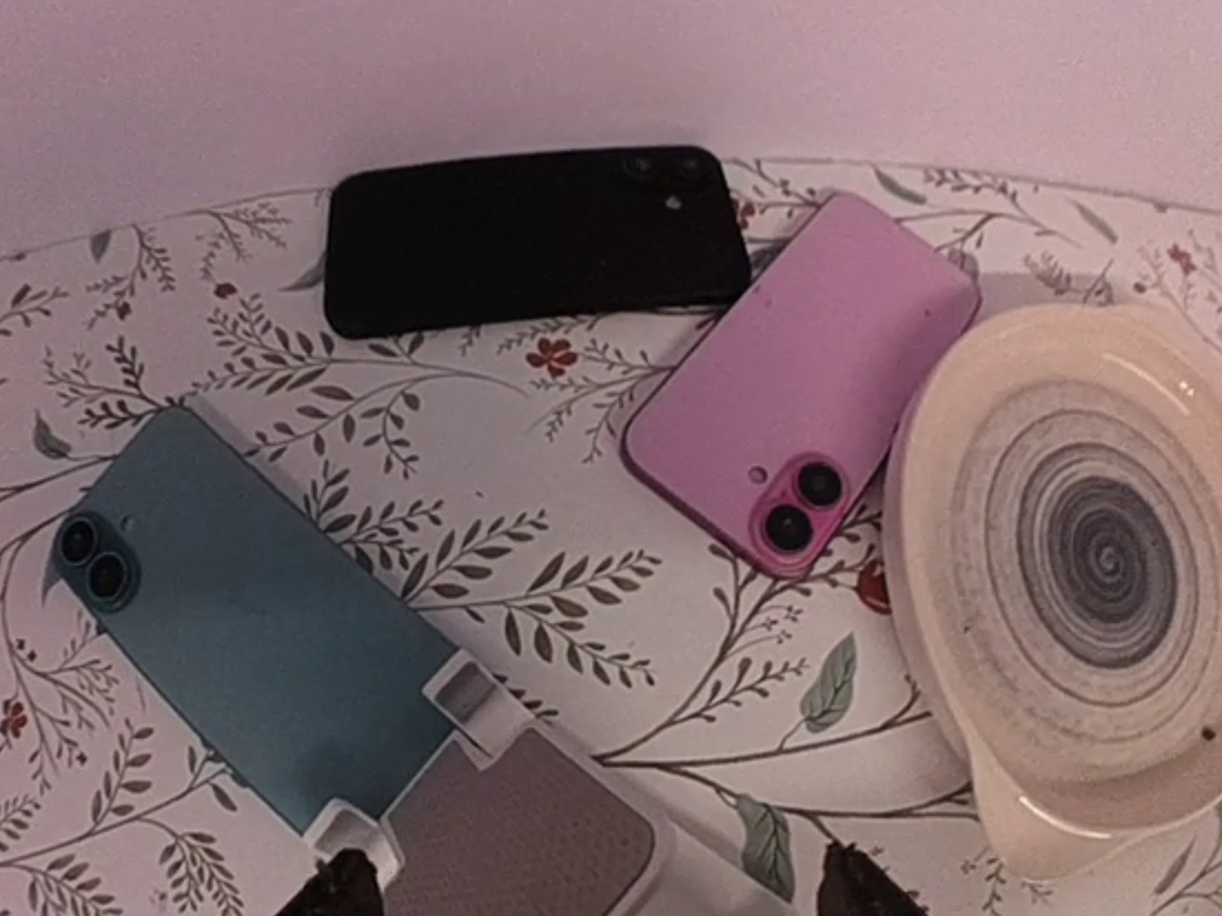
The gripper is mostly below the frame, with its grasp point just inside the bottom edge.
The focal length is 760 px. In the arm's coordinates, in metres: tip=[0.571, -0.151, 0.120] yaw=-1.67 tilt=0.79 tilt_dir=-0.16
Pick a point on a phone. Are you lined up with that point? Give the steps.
Phone: at (766, 435)
Where the gripper would land if it went straight down: (592, 868)
Error right in the picture ≈ 0.057 m
Error up in the picture ≈ 0.115 m
Picture right, in the arm's axes = (cos(yaw), sin(yaw)) = (cos(-1.67), sin(-1.67)) = (-0.099, -0.995)
Picture up, in the arm's axes = (-sin(yaw), cos(yaw)) = (0.995, -0.099)
Move = error right × picture right + error up × picture up = 0.057 × (-0.099, -0.995) + 0.115 × (0.995, -0.099) = (0.109, -0.068) m
Goal = tip + move = (0.571, -0.151) + (0.109, -0.068) = (0.680, -0.219) m
Distance to move = √(0.109² + (-0.068)²) = 0.128 m
Lined up (within 0.02 m)? 0.128 ≥ 0.02, so no
